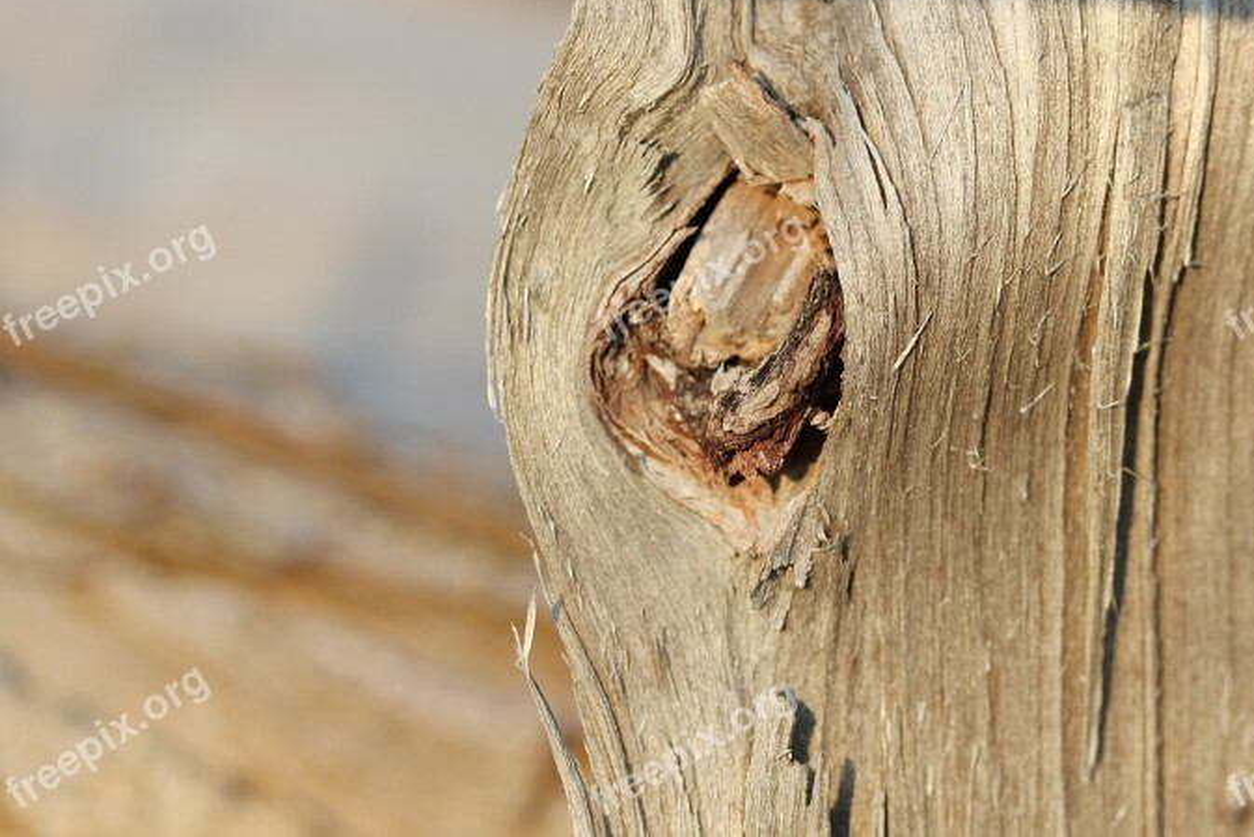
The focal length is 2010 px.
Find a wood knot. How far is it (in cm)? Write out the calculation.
Position in the image: (733, 334)
Opposite edges: (710, 521), (763, 88)
Size in the image = sqrt((763 - 710)**2 + (521 - 88)**2) = 436 px
Actual size ~ 5.3 cm
Depth = focal length * actual size / size in the image = 2010 * 5.3 / 436 = 24.4 cm
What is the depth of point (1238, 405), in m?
0.23
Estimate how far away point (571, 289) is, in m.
0.25
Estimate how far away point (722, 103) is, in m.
0.24
